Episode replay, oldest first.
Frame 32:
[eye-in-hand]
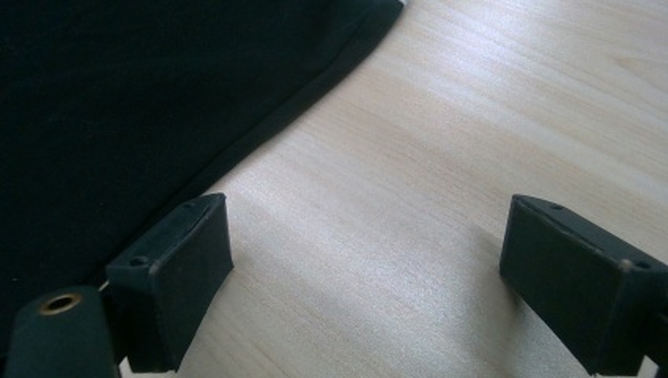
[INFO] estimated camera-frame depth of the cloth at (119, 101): 5.3 inches
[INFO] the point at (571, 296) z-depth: 2.7 inches
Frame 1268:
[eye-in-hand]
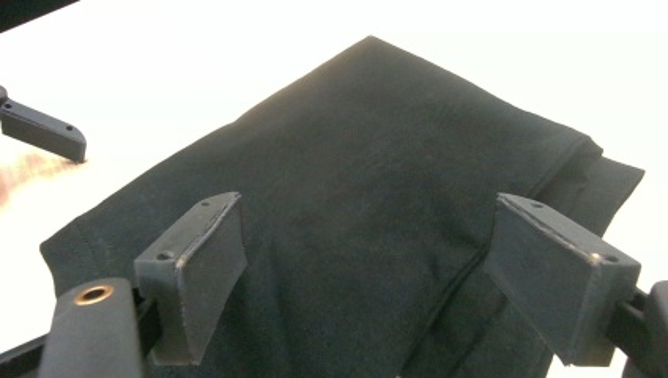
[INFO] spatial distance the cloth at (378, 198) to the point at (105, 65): 9.8 inches
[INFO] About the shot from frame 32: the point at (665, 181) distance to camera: 4.8 inches
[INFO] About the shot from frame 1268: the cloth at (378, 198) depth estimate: 5.9 inches
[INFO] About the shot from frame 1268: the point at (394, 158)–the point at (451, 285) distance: 2.5 inches
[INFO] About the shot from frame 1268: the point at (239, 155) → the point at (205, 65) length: 4.4 inches
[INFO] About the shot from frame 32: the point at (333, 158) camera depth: 5.0 inches
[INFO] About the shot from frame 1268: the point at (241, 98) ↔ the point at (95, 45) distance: 6.6 inches
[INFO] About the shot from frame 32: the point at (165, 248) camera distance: 2.5 inches
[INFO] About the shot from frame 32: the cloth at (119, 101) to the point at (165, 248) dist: 3.9 inches
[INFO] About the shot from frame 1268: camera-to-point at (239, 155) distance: 6.8 inches
